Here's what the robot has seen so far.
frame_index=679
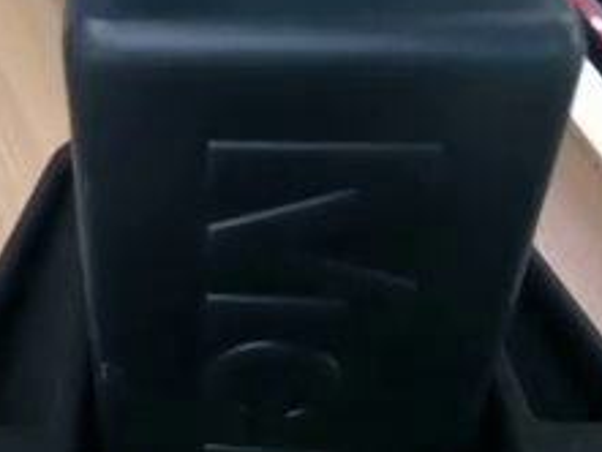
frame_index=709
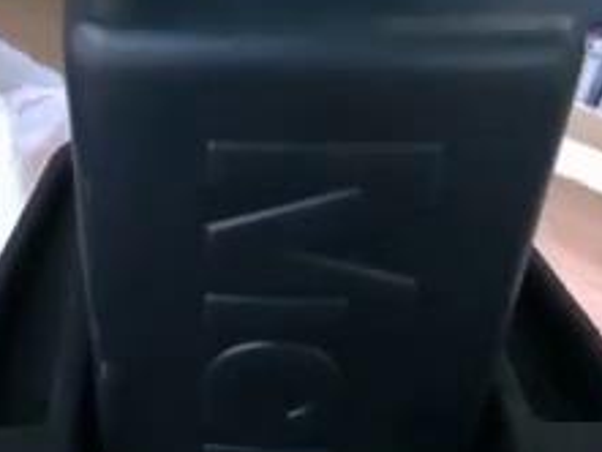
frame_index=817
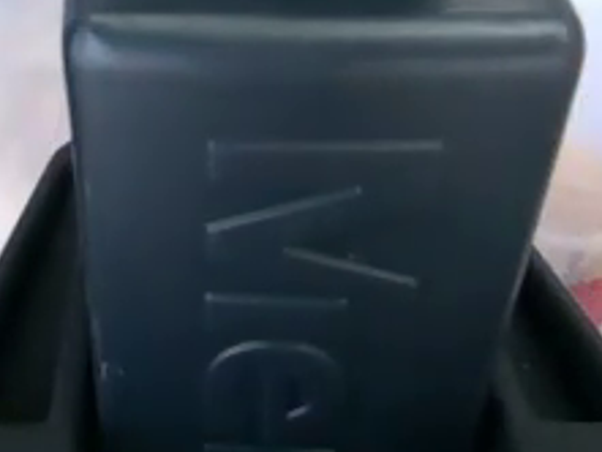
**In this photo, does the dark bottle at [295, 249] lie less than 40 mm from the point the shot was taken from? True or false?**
False

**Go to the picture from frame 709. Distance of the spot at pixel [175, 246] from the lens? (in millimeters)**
Approx. 64 mm

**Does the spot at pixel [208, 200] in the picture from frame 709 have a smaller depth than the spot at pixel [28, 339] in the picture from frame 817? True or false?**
True

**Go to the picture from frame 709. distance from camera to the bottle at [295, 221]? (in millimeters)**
Approx. 63 mm

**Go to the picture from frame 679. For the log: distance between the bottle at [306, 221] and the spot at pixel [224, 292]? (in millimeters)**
Approx. 9 mm

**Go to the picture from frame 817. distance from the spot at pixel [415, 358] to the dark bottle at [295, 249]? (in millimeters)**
Approx. 15 mm

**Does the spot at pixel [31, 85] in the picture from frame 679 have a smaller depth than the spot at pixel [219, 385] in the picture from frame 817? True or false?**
False

